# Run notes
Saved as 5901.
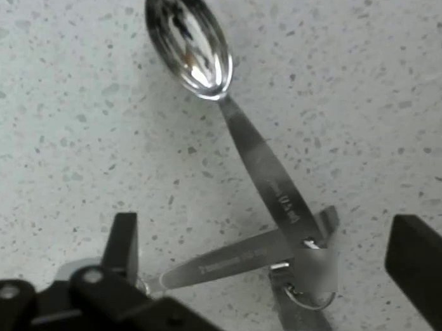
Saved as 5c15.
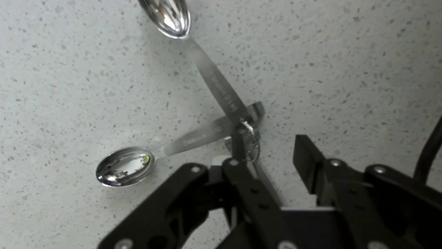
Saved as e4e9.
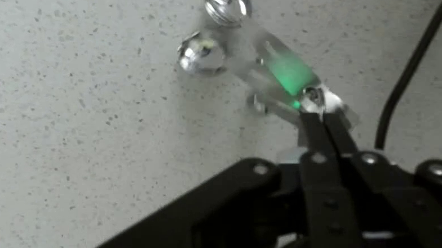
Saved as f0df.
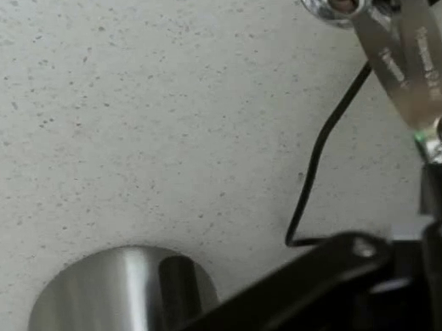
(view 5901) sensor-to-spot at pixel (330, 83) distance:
19.9 cm
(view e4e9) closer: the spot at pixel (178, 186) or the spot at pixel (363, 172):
the spot at pixel (363, 172)
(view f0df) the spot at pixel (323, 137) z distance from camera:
46.6 cm
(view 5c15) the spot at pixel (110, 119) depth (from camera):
20.4 cm
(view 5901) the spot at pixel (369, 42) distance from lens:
19.6 cm
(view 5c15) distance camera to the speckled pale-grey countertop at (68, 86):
20.1 cm
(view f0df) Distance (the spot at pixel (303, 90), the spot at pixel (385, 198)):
16.7 cm
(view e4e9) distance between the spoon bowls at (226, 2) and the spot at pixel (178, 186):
15.3 cm
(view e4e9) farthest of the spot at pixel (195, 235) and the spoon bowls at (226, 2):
the spoon bowls at (226, 2)
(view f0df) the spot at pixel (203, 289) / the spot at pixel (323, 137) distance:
17.9 cm
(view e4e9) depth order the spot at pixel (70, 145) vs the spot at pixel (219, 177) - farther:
the spot at pixel (70, 145)
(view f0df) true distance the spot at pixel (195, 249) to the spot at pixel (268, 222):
6.7 cm
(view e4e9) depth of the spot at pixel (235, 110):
30.7 cm
